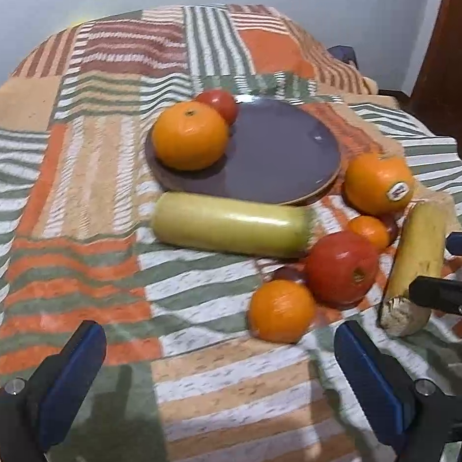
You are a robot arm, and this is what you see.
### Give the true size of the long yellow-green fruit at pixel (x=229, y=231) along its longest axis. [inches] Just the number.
4.3

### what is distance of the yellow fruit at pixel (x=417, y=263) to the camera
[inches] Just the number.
6.7

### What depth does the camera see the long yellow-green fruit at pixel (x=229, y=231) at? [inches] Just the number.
7.8

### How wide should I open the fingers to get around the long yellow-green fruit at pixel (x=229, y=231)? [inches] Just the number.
1.4

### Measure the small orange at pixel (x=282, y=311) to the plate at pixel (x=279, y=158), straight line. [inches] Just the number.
7.2

